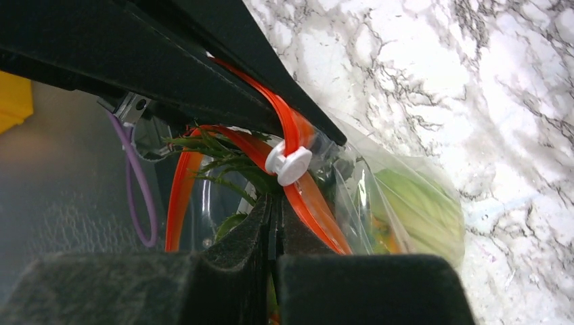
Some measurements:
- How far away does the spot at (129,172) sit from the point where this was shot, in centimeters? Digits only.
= 41.8
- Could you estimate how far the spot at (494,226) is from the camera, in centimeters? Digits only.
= 27.0
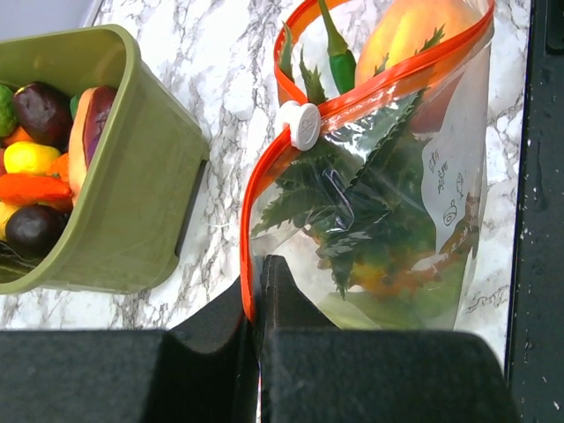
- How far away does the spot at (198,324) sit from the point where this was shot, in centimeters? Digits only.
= 8.1
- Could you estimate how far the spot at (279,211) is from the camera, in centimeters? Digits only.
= 12.3
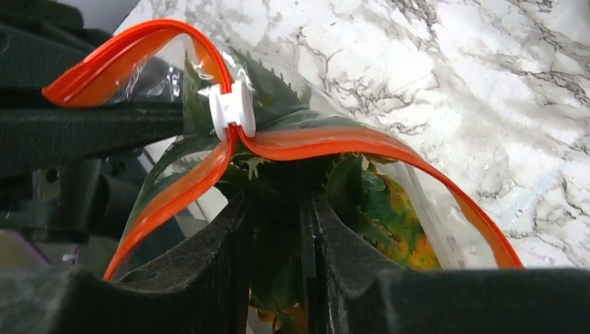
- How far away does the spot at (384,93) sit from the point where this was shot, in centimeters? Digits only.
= 35.4
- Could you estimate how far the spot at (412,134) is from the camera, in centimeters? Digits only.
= 33.6
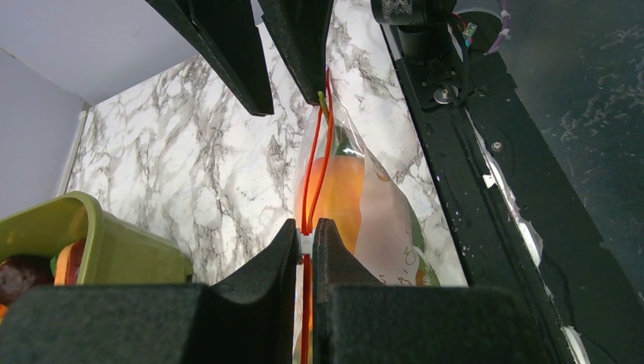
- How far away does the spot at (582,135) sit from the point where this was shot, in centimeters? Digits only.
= 34.6
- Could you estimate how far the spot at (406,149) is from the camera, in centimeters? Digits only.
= 42.2
